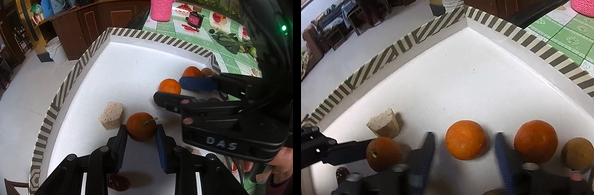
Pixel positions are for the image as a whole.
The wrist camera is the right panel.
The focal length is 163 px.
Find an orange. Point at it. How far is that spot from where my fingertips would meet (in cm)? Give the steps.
Where the fingertips would meet: at (465, 139), depth ≈ 12.9 cm
Orange: at (465, 139), depth ≈ 11.1 cm
Forward = object depth - fingertip depth = 11.1 - 12.9 = -1.8 cm
Right of the fingertips ≈ 0.0 cm
Down from the fingertips ≈ -0.5 cm
Distance = √(forward² + right² + down²) = √((-1.8)² + 0.0² + (-0.5)²) = 1.9 cm
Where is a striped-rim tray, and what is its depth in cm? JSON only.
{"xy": [417, 36], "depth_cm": 18.6}
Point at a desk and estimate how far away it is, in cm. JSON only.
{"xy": [591, 50], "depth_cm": 17.4}
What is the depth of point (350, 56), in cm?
216.6
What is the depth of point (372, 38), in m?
2.326
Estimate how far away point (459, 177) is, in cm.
11.6
